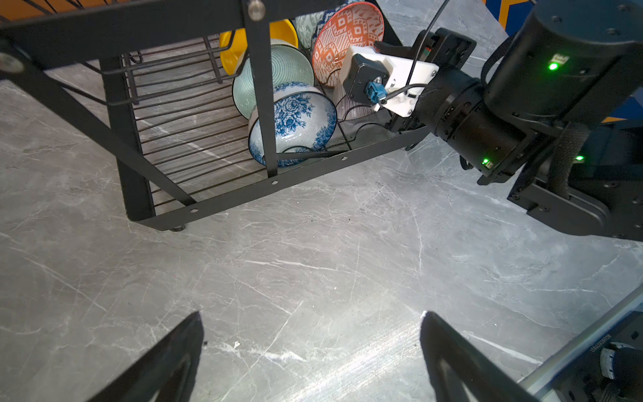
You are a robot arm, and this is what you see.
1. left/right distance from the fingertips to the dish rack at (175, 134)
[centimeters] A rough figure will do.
20 centimeters left
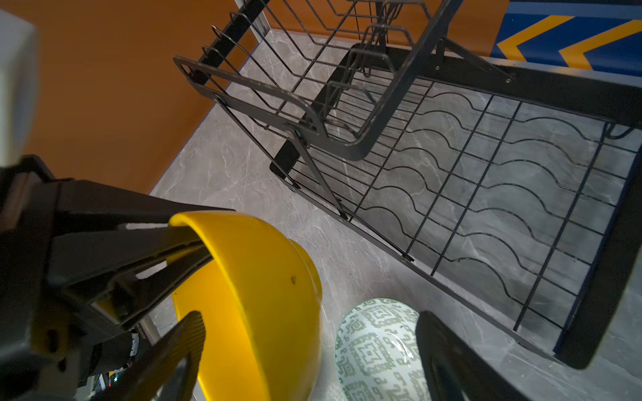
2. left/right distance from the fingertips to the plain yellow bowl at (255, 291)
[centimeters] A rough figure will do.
2 centimeters left
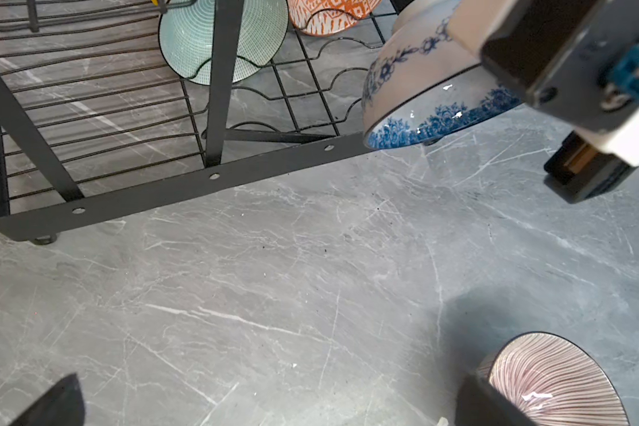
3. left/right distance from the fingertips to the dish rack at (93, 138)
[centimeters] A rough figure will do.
15 centimeters left
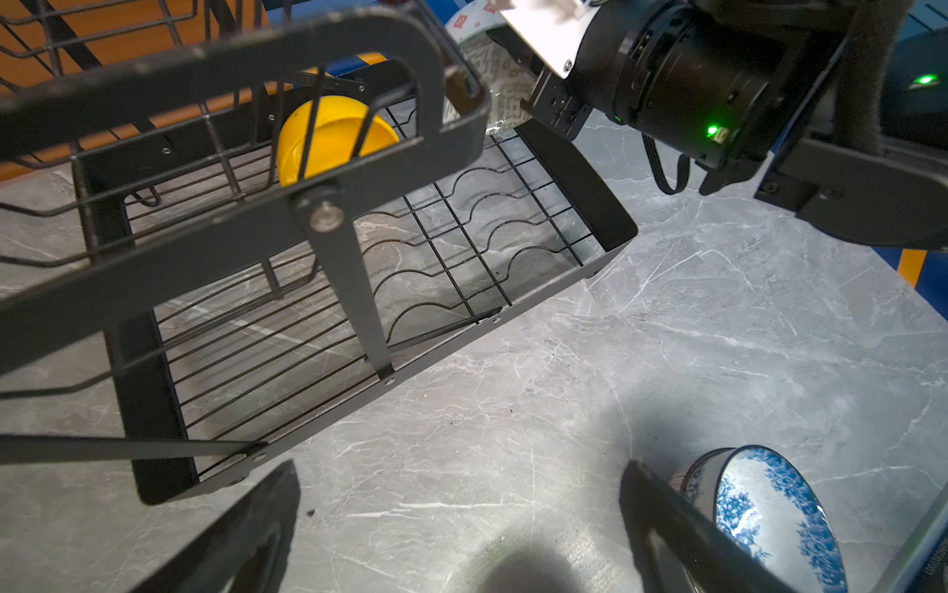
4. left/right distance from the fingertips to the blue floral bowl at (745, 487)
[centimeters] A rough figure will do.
23 centimeters right
